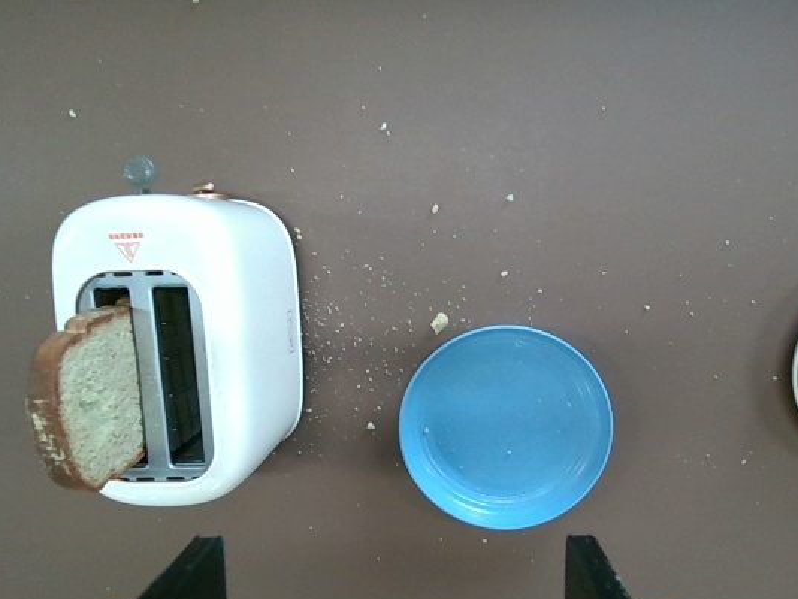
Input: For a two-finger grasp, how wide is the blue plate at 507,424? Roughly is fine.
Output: About 20 cm.
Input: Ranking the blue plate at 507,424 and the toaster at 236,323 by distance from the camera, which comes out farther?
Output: The blue plate is farther.
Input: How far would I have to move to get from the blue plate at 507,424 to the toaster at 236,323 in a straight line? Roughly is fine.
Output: It's about 28 cm.
